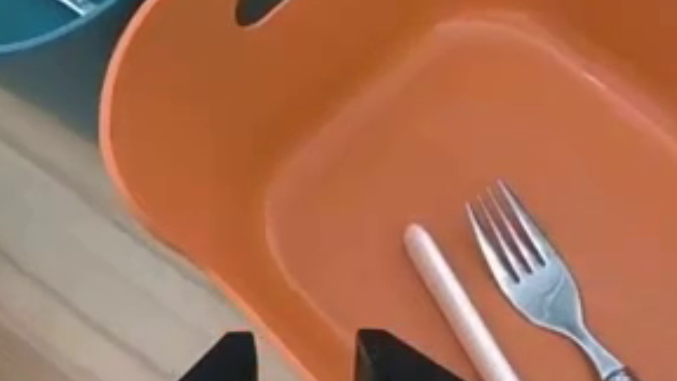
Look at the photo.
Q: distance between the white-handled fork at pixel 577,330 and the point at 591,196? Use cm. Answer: 5.2 cm
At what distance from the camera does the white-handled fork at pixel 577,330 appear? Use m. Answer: 0.281 m
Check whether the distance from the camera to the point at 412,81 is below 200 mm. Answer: no
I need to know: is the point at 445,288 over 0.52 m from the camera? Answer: no
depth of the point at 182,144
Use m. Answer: 0.235 m
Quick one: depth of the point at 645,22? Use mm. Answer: 285 mm
